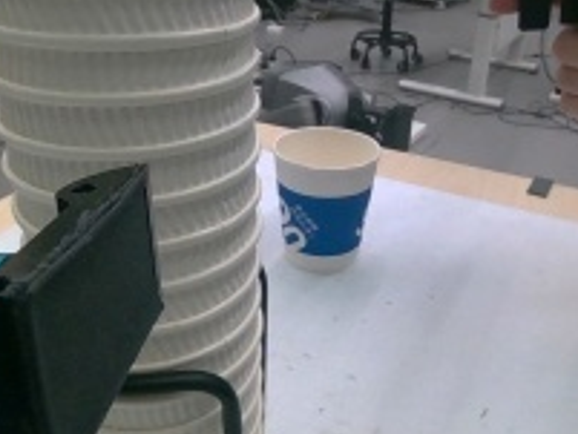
So how far away from us is pixel <398, 35> in this picture in m? Reply in plain English.
Roughly 3.27 m from the viewpoint.
So how far away from us is pixel <335, 35> in this picture in m? Reply in plain English.
Roughly 3.60 m from the viewpoint.
So how far away from us is pixel <79, 271> in this picture in m? Reply in plain English.
Roughly 0.08 m from the viewpoint.
So how far away from us is pixel <504, 102> in this picture in m? Reply in plain English.
Roughly 2.77 m from the viewpoint.
So how far away from us is pixel <214, 406> in this picture in m? Reply in plain English.
Roughly 0.22 m from the viewpoint.
